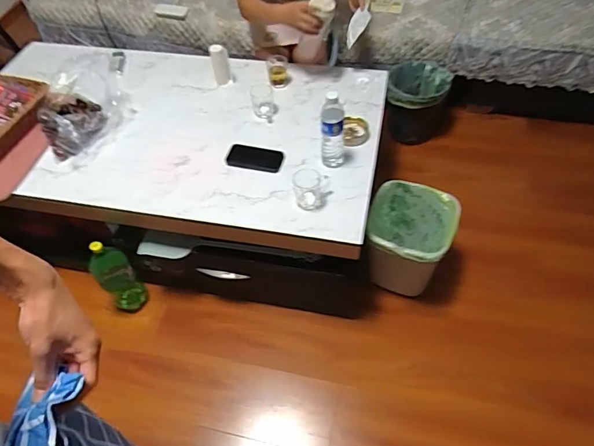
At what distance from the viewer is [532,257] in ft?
4.900

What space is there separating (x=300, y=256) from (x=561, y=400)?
0.807 meters

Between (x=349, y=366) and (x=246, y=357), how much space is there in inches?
12.21

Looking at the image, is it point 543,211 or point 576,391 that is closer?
point 576,391

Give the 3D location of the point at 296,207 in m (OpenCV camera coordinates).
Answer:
(-0.002, -0.042, 1.162)

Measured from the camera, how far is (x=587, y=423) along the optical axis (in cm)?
116.9

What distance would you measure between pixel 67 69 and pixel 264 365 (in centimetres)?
103.1

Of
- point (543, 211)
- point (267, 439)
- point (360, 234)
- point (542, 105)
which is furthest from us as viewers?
point (542, 105)

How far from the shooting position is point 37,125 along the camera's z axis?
127.2 cm

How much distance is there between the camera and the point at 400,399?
1243 mm

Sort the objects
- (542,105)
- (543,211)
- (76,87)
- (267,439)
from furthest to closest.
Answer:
1. (542,105)
2. (543,211)
3. (76,87)
4. (267,439)

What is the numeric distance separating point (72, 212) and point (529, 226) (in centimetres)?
148.3

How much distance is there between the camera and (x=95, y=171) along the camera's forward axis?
1277 millimetres

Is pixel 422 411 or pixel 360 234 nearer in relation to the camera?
pixel 360 234

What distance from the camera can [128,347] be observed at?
134.1cm

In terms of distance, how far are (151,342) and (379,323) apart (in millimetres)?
705

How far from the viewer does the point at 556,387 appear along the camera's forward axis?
1230 mm

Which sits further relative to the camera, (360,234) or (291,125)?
(291,125)

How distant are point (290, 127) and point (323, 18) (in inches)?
12.65

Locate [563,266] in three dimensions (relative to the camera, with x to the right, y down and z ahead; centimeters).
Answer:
(87.6, 14.2, 146.6)

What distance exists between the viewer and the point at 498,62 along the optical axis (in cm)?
169.0

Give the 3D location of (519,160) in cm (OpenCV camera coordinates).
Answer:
(88.0, -24.6, 176.0)

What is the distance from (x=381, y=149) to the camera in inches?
72.44
